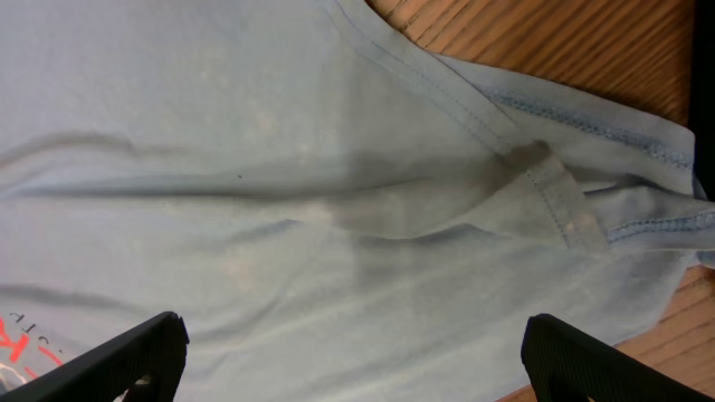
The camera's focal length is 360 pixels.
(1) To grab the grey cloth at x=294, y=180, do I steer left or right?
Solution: Left, I think.
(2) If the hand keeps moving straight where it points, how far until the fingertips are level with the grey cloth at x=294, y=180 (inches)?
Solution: About 4.5 inches.
